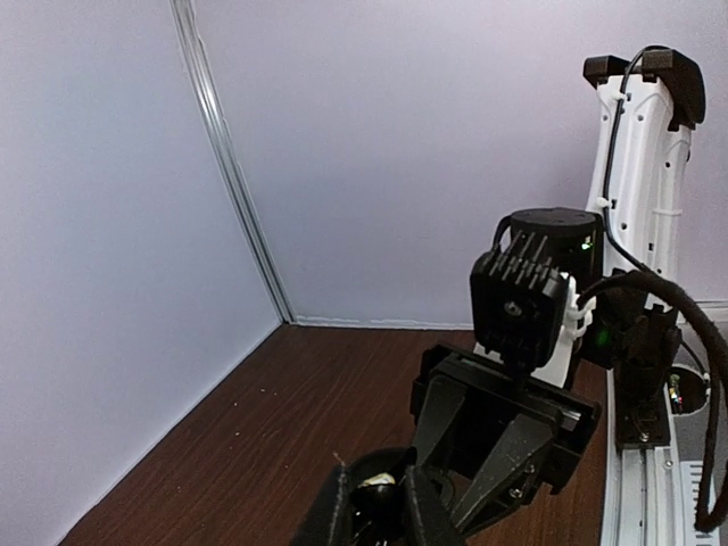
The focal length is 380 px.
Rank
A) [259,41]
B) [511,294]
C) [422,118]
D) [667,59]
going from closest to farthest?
1. [511,294]
2. [667,59]
3. [422,118]
4. [259,41]

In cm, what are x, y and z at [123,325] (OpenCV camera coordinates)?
(-45.4, 7.5, 59.2)

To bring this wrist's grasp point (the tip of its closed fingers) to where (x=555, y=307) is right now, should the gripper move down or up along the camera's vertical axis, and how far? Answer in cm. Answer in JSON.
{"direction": "up", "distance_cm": 4.5}

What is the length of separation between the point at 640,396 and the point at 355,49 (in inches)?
26.91

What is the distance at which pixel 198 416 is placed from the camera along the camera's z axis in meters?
0.64

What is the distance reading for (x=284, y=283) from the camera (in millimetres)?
929

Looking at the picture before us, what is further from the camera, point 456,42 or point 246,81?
point 246,81

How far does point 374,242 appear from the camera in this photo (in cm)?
75.4

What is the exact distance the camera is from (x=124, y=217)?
1.980ft

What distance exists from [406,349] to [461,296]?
0.15 meters

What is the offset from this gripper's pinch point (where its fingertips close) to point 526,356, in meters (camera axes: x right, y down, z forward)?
(0.062, -0.023, 0.055)

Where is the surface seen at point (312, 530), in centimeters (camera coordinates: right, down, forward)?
(-1.2, 4.7, 6.3)

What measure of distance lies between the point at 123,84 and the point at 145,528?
788mm

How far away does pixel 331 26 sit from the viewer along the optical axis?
0.57m

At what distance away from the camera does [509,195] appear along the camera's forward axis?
0.59 m

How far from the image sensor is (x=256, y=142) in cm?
76.4

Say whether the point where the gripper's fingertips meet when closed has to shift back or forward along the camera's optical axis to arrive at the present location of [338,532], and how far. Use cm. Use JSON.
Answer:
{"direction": "back", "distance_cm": 2.9}

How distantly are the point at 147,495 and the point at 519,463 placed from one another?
0.60 metres

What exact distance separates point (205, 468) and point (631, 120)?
2.276ft

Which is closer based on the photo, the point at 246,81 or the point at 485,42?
the point at 485,42

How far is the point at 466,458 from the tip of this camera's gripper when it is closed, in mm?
116

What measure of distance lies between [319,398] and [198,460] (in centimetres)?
23.1

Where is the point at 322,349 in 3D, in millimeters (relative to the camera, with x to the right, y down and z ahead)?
(-103, 130, 754)

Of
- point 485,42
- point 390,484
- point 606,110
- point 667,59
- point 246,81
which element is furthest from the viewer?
point 246,81

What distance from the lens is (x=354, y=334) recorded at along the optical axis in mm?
772

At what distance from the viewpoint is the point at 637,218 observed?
0.25 meters

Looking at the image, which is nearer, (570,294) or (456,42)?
(570,294)
